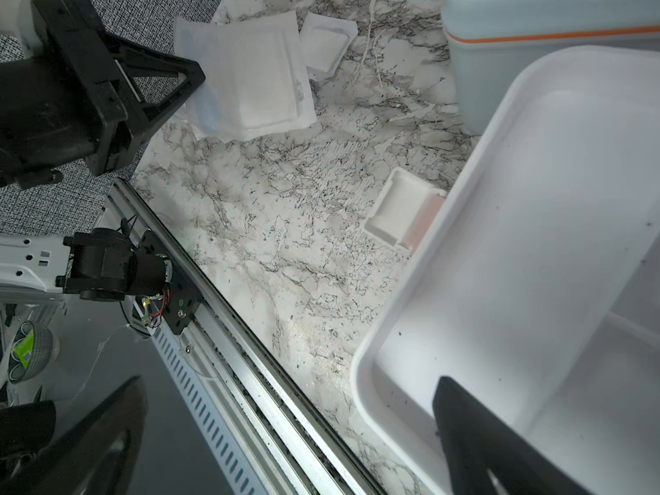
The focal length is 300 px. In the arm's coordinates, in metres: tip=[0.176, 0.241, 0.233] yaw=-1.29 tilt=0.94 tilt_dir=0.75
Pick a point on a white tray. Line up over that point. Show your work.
White tray: pixel (606, 133)
Where the gripper would land: (390, 370)
Gap right in the image ≈ 0.128 m
Gap up in the image ≈ 0.114 m
Image right, in the arm's axes = (cos(yaw), sin(yaw)) = (cos(-1.29), sin(-1.29)) = (0.277, -0.961)
Image up, in the arm's axes = (-sin(yaw), cos(yaw)) = (0.961, 0.277)
Move = gap right · image right + gap up · image up = 0.128 · (0.277, -0.961) + 0.114 · (0.961, 0.277) = (0.145, -0.091) m
New position = tip + move = (0.176, 0.241) + (0.145, -0.091) = (0.321, 0.150) m
Distance to move = √(0.145² + (-0.091)²) = 0.171 m
Lined up to begin with (within 0.02 m)? 0.171 ≥ 0.02, so no
